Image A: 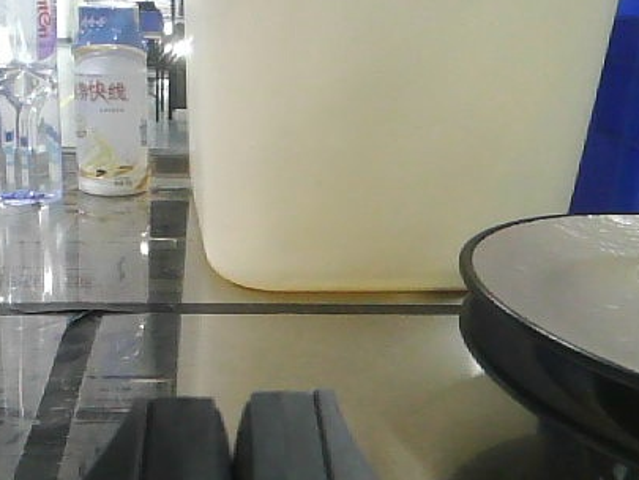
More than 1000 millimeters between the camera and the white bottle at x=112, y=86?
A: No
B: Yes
A
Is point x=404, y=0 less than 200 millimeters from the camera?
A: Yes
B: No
B
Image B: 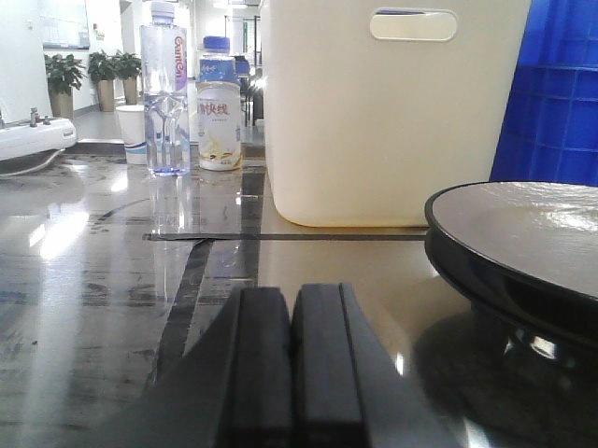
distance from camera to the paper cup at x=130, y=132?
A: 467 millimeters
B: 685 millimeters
B
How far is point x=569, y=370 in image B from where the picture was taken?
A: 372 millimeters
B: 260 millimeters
B
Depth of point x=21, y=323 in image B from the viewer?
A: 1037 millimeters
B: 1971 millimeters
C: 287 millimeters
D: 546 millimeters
C
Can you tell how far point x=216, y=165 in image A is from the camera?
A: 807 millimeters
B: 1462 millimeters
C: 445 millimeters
C
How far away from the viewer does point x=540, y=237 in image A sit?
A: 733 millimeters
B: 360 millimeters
B
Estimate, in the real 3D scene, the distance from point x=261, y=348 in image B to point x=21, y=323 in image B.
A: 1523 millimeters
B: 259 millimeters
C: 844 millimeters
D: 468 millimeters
B
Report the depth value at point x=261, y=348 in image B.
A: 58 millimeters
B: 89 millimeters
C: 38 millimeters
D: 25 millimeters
B
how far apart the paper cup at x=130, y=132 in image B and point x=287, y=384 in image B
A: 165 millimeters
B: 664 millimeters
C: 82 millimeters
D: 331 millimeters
B
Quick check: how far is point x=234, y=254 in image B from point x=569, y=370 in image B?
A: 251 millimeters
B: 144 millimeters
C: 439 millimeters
A
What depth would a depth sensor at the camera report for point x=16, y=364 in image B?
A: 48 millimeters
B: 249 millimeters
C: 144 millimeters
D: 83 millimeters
B
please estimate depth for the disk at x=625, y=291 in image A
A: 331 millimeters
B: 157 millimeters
A
